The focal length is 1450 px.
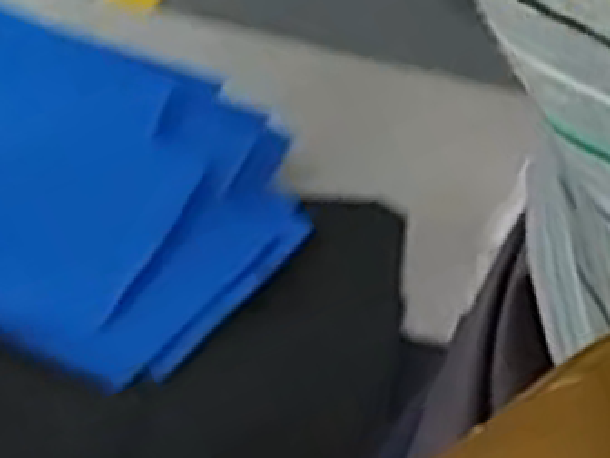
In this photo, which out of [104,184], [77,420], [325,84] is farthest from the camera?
[325,84]

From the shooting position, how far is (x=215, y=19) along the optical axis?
2.764 ft

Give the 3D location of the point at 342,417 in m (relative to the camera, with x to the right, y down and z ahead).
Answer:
(0.018, 0.089, 0.694)

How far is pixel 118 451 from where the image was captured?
2.256ft

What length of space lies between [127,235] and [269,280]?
0.076 m

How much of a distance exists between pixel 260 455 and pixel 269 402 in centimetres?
2.7

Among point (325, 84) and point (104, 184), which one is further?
point (325, 84)

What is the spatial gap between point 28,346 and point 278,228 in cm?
13.5

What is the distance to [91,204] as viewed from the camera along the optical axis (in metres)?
0.762

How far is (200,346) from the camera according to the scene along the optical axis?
0.721 metres

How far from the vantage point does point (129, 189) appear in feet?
2.502

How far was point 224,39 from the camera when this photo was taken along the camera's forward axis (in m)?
0.844

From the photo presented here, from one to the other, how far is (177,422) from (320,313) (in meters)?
0.089

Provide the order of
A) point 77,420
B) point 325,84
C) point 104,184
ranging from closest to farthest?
point 77,420 → point 104,184 → point 325,84

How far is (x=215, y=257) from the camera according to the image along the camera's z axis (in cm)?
74.3

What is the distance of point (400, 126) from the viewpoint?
2.859 ft

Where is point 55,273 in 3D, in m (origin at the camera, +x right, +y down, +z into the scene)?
(-0.124, 0.022, 0.743)

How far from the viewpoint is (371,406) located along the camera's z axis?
0.695 meters

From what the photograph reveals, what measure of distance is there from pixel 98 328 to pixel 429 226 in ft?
0.814

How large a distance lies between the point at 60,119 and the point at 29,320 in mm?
126

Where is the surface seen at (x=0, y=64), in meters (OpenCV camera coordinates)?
(-0.169, -0.092, 0.825)

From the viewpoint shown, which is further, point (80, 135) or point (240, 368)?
point (80, 135)
